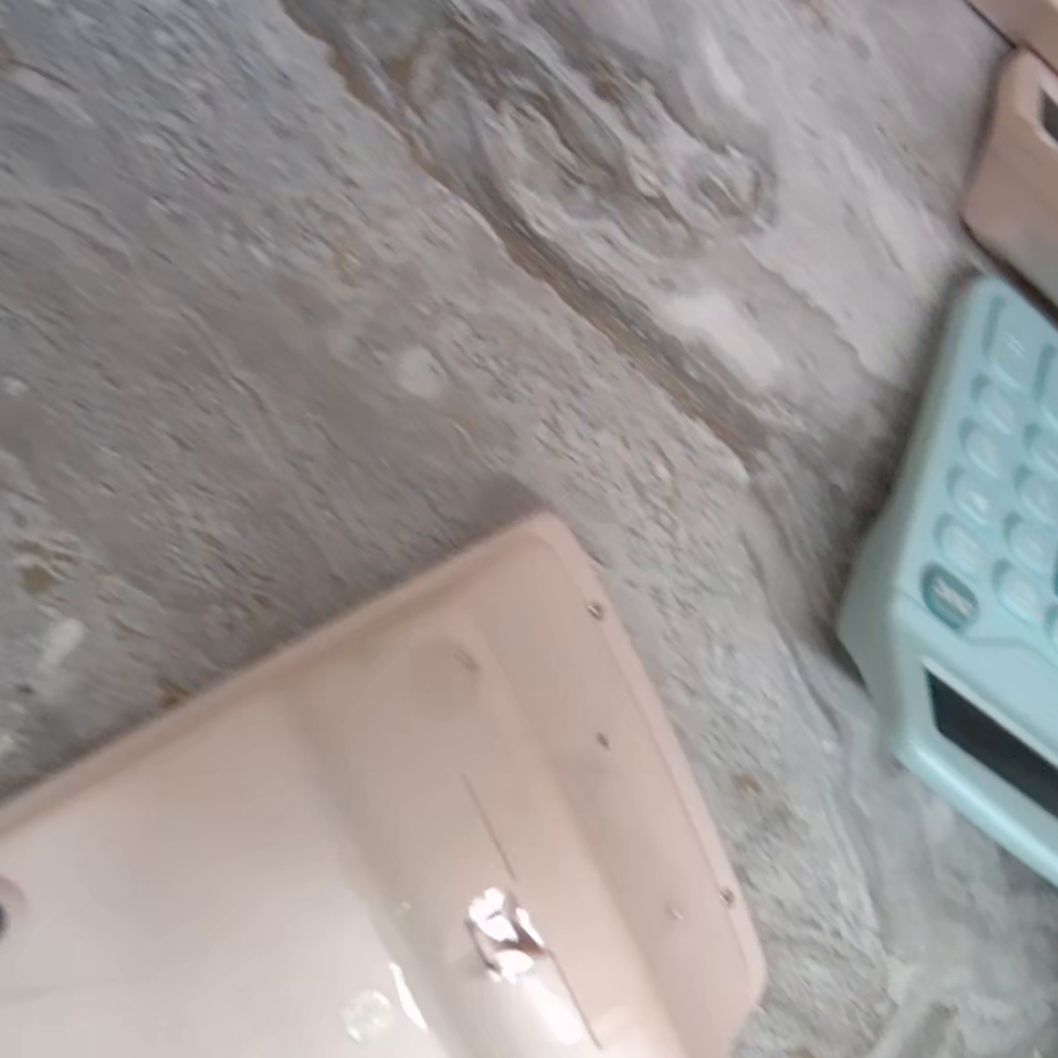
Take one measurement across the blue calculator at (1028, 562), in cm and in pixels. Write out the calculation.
Physical size ≈ 14.6 cm
Edges: (1026, 864), (1030, 303)
Apparent size = sqrt((1030 - 1026)^2 + (864 - 303)^2) = 561 px
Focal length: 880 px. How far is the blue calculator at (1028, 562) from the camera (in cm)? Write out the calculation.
Depth = focal length * physical size / apparent size = 880 * 14.6 / 561 = 22.9 cm
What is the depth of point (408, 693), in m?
0.156
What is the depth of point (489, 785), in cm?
16.2
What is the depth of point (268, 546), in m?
0.176
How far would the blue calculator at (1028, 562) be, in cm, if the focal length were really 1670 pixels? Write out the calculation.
Depth = focal length * physical size / apparent size = 1670 * 14.6 / 561 = 43.5 cm
